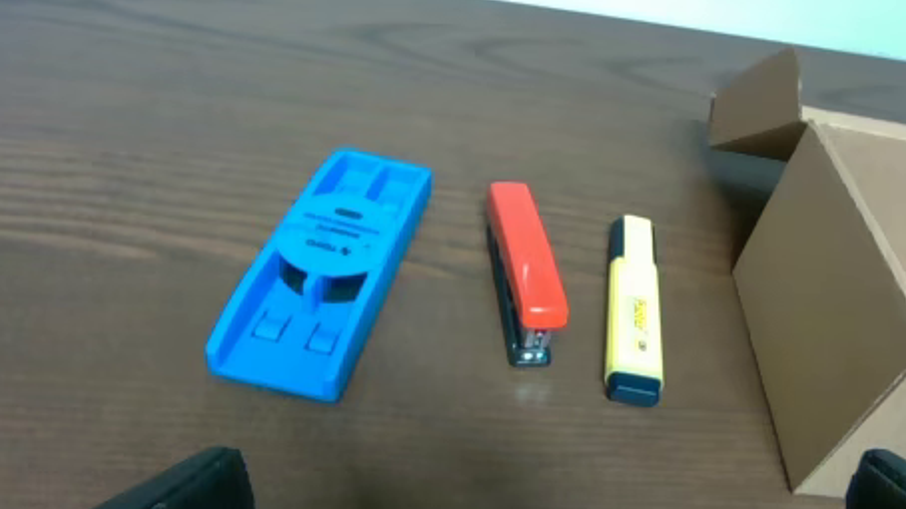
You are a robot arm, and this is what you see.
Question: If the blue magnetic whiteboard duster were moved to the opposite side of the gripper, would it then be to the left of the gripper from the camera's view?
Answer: no

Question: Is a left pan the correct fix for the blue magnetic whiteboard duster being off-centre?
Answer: yes

